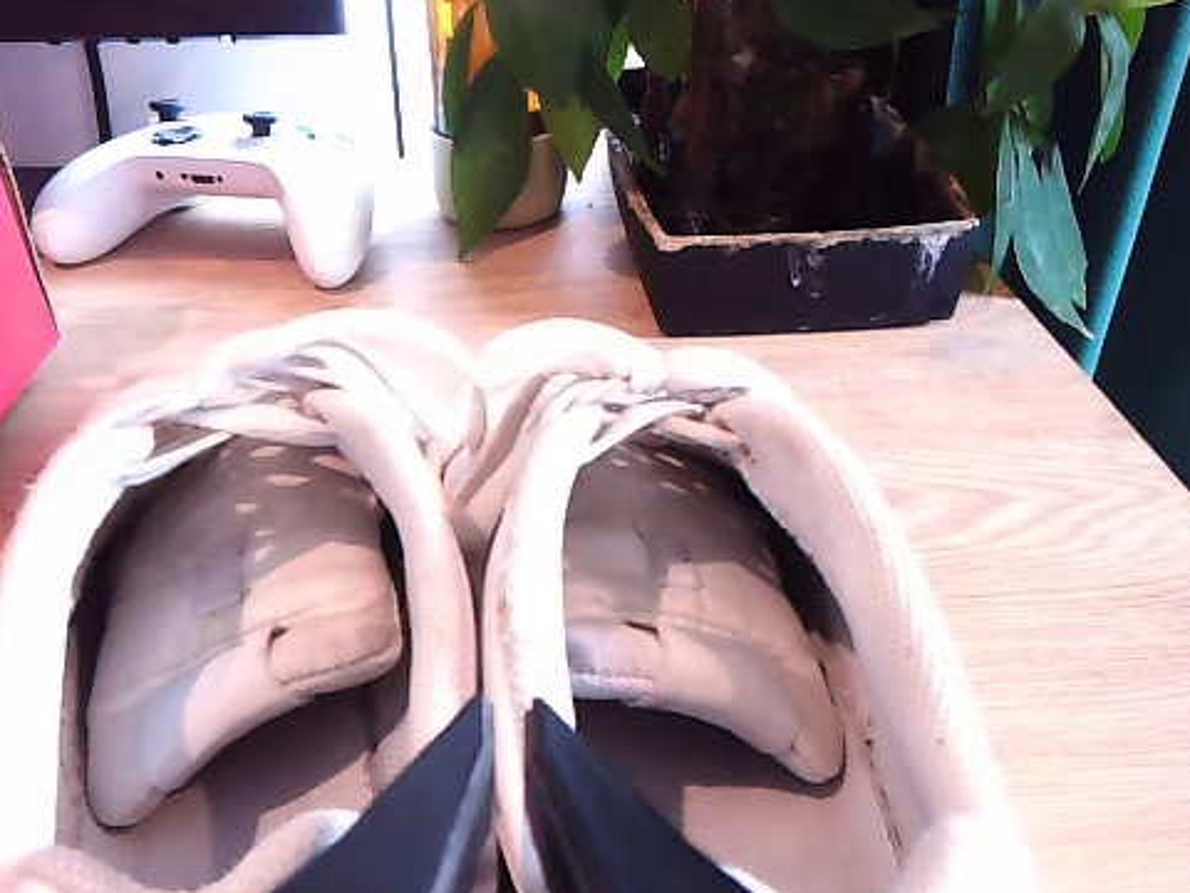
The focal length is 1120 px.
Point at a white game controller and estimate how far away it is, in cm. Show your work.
Location: (162, 167)
Edges: (54, 176), (370, 204)
Span in the image = sqrt((370 - 54)**2 + (204 - 176)**2) = 317 px
True span ~ 14.5 cm
Depth = focal length * true span / span in the image = 1120 * 14.5 / 317 = 51.2 cm
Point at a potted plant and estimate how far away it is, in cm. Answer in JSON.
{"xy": [784, 204], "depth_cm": 47.2}
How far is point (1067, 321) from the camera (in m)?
0.451
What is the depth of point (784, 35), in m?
0.433
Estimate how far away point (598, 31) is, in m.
0.388
